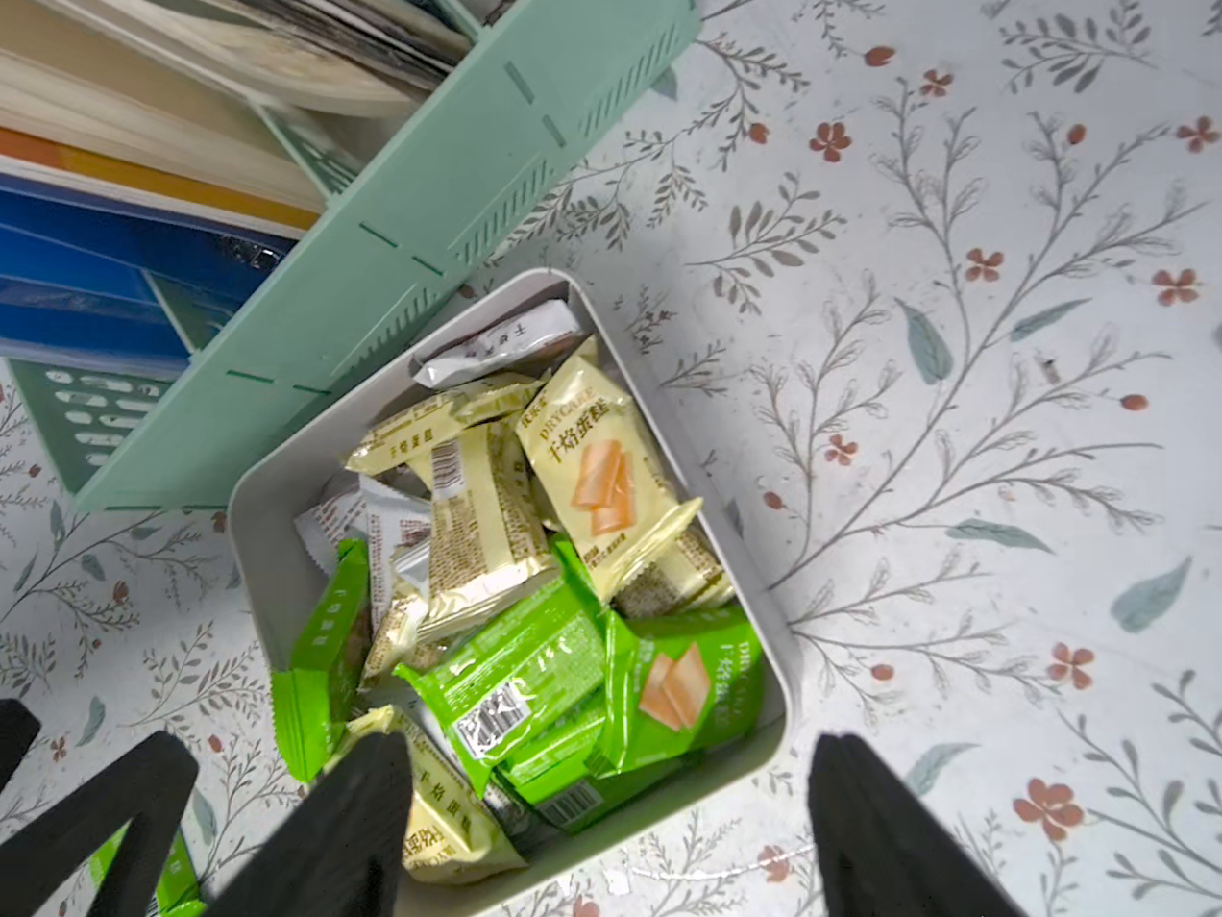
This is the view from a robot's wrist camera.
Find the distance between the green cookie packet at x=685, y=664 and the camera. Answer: Roughly 22.8 centimetres
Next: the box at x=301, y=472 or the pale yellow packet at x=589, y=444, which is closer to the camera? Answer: The pale yellow packet
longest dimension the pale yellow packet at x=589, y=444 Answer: Roughly 7.5 centimetres
